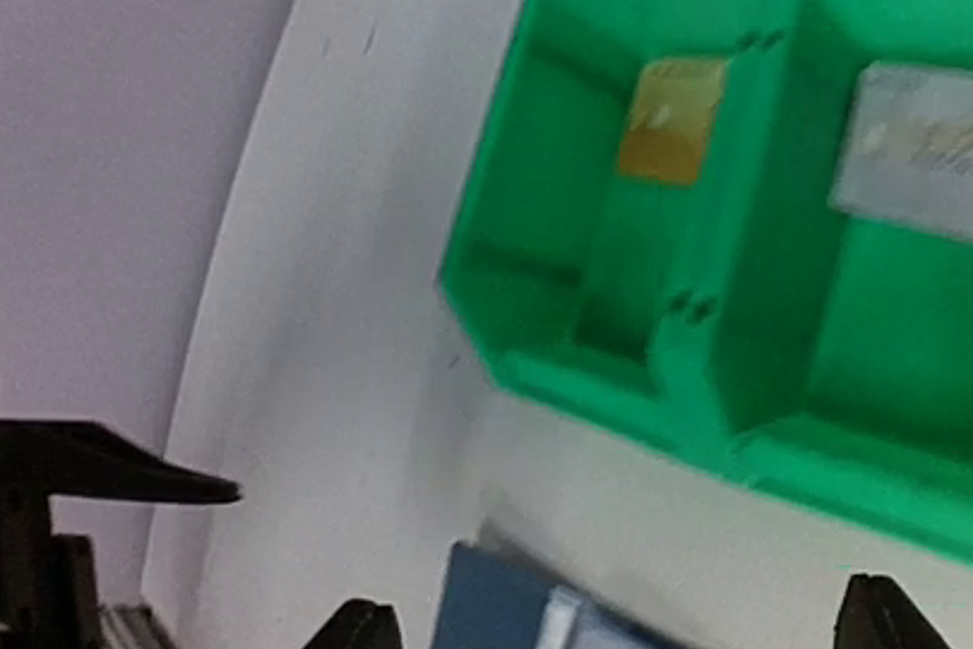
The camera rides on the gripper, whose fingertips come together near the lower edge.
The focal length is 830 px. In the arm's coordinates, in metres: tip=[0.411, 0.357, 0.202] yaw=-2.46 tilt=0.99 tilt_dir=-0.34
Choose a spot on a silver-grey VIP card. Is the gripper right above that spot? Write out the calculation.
Silver-grey VIP card: at (969, 157)
Spot straight below the gripper: (953, 535)
Gap right in the picture ≈ 0.016 m
Gap up in the picture ≈ 0.121 m
Picture right, in the arm's axes = (cos(yaw), sin(yaw)) = (cos(-2.46), sin(-2.46)) = (-0.777, -0.630)
Picture up, in the arm's axes = (-sin(yaw), cos(yaw)) = (0.630, -0.777)
Move = gap right × picture right + gap up × picture up = 0.016 × (-0.777, -0.630) + 0.121 × (0.630, -0.777) = (0.064, -0.104) m
Target = tip + move = (0.411, 0.357) + (0.064, -0.104) = (0.475, 0.253) m
Length of the move = √(0.064² + (-0.104)²) = 0.122 m
Lined up (within 0.02 m)? 0.122 ≥ 0.02, so no
